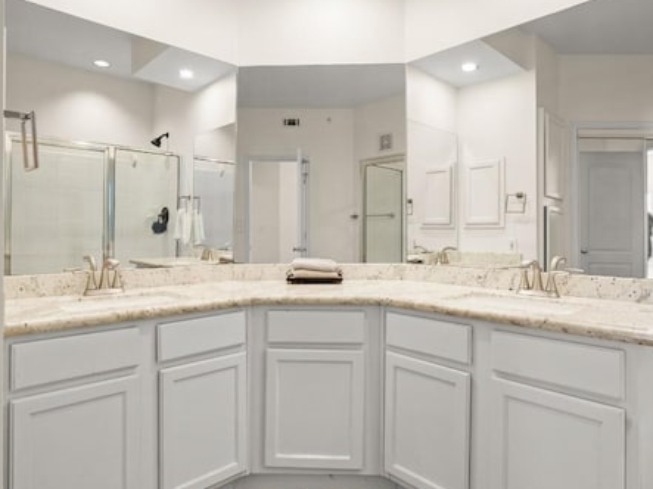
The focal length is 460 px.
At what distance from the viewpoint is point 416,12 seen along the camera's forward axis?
2591 millimetres

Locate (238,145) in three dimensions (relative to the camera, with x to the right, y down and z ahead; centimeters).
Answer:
(-50, -56, 258)

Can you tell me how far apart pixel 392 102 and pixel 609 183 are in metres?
1.16

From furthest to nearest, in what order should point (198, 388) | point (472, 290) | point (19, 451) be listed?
point (472, 290) → point (198, 388) → point (19, 451)

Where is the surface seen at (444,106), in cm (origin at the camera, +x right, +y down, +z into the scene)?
(63, -74, 252)

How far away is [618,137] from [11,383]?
7.75 feet

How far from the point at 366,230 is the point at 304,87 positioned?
0.88m

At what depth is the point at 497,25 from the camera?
2293 mm

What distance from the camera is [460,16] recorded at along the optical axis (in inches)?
95.7

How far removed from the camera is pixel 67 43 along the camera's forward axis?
201cm

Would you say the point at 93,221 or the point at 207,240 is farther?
the point at 207,240

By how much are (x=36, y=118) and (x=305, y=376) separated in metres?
1.59

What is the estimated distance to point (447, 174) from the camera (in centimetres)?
251

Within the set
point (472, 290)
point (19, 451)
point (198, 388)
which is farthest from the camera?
point (472, 290)

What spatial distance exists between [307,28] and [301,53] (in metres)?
0.15

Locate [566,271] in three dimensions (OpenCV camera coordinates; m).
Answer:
(1.04, 0.12, 2.07)

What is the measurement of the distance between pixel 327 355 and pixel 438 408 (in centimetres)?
49

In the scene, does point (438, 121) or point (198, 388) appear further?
point (438, 121)

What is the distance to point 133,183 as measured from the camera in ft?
7.32

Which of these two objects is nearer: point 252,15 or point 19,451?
point 19,451

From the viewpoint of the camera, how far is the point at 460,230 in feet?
8.09

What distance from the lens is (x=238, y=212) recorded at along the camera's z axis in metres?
2.59

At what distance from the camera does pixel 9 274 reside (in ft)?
6.00
